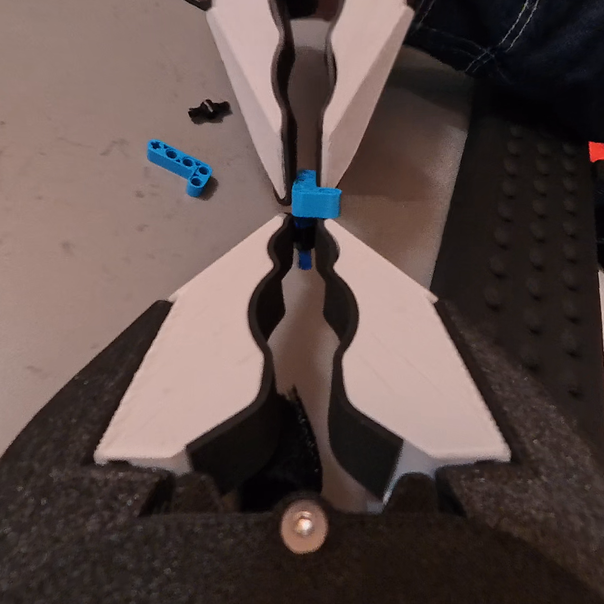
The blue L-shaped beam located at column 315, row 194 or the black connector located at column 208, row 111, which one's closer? The blue L-shaped beam is the nearer one.
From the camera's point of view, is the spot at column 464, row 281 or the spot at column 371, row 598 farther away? Probably the spot at column 464, row 281.
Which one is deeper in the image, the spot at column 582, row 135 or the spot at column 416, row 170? Looks like the spot at column 582, row 135.
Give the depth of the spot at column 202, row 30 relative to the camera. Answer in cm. Looks like 24.3 cm.
